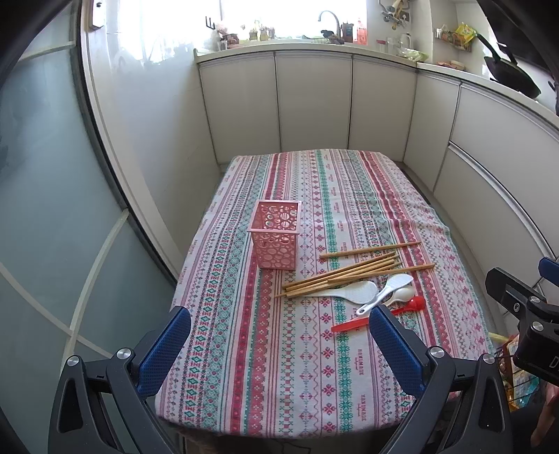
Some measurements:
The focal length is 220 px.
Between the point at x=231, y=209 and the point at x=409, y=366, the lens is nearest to the point at x=409, y=366.
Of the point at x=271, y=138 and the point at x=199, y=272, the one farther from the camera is the point at x=271, y=138.
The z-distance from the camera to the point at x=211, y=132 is 1093 millimeters.
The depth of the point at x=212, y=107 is 981 millimeters.
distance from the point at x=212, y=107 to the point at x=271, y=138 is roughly 394 millimeters
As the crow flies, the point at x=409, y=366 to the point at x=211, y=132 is 1330 millimeters.
